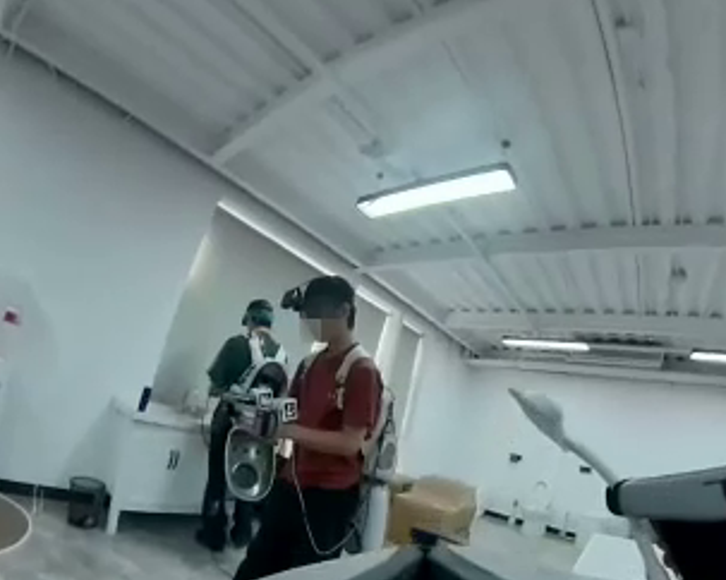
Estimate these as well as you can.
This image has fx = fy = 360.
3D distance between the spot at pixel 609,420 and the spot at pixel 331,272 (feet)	13.8
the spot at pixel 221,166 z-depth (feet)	9.6
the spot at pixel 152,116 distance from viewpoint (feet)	8.3
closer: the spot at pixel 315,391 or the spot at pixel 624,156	spot at pixel 315,391
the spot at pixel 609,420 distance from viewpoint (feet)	13.2
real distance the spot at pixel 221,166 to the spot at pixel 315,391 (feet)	7.7
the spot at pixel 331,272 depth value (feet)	13.1
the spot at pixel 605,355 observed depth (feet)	13.9
